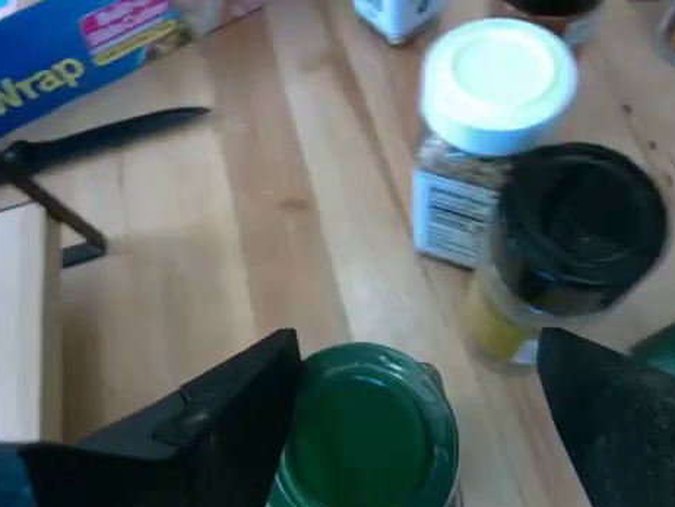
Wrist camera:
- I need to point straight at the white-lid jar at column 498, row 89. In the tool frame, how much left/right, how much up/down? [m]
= right 0.027, up 0.057
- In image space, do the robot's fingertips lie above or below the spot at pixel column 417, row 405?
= above
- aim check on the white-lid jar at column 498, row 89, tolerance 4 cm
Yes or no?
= no
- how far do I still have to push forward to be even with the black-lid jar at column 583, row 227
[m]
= 0.022
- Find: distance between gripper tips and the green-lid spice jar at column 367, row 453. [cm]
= 2.5
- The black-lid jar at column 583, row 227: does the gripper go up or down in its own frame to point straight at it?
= up
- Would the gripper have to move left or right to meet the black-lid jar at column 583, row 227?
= right
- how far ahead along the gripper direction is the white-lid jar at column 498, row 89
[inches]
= 2.0
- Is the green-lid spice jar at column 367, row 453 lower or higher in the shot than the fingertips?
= lower
